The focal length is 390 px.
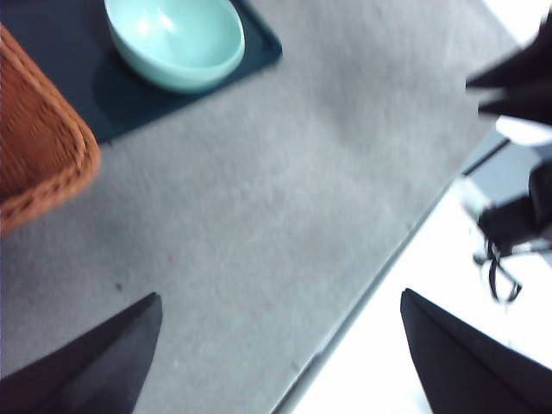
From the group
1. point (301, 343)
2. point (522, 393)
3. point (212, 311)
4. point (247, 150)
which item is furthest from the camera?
point (247, 150)

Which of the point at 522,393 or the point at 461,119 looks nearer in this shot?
the point at 522,393

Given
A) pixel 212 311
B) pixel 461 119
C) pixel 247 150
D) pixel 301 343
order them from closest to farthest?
pixel 212 311 < pixel 301 343 < pixel 247 150 < pixel 461 119

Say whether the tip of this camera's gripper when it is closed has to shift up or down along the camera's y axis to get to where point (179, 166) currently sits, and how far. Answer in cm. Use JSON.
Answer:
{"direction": "up", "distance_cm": 6.8}

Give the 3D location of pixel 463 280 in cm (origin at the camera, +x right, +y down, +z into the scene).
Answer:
(21.6, 8.7, 47.0)

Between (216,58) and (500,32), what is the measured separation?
67.3 centimetres

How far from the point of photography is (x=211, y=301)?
32.5 centimetres

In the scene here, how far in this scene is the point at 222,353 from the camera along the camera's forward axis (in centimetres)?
31.4

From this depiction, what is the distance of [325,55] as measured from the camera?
0.507m

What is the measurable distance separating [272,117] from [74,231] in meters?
0.228

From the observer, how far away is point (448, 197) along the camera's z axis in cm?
51.3

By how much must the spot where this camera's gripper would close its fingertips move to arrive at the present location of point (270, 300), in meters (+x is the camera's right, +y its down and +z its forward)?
(-0.012, 0.053, 0.226)

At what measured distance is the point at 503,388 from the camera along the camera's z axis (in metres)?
0.073

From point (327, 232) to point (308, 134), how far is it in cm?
11.7

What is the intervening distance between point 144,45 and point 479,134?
0.495 metres

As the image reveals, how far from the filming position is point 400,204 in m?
0.469

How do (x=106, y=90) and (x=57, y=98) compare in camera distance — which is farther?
(x=106, y=90)

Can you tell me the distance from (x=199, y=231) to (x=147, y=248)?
4.6 cm

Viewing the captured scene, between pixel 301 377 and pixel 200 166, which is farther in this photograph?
pixel 200 166

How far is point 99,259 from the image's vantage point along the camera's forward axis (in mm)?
298

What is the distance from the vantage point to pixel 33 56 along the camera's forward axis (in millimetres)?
328

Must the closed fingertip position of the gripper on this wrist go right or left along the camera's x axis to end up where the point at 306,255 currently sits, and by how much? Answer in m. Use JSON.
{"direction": "right", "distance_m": 0.023}

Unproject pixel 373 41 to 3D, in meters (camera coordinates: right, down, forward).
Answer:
(0.132, -0.239, 0.567)

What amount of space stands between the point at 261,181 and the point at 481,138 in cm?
39.9

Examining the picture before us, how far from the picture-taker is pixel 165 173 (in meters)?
0.347

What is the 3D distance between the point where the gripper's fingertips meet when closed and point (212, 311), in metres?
0.215

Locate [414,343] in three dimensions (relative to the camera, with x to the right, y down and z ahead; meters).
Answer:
(0.037, 0.038, 0.110)
